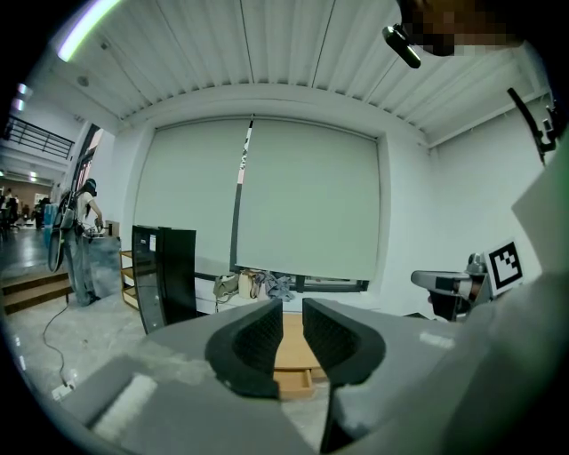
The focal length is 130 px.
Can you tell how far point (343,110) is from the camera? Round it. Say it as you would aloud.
four feet
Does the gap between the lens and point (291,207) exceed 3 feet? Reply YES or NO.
YES
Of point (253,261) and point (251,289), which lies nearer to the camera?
point (251,289)
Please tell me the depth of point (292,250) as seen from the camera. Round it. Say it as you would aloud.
five feet
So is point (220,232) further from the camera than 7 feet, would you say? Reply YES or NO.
NO
